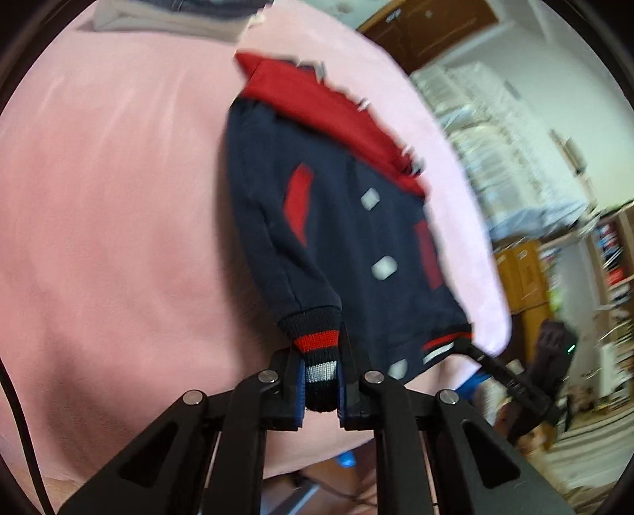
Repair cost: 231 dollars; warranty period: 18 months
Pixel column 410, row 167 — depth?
approximately 31.9 cm
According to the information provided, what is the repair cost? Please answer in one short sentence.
The repair cost is 231 dollars.
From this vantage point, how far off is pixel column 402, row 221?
approximately 26.4 cm
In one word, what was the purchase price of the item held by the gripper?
Unknown
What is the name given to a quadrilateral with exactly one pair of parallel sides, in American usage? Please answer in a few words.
A trapezoid
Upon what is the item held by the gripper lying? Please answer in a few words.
On a pink cloth-covered surface
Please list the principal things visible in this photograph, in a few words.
Jacket, pink cloth, folded clothing, black gripper, cluttered shelves
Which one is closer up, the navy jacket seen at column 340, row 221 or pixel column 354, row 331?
pixel column 354, row 331
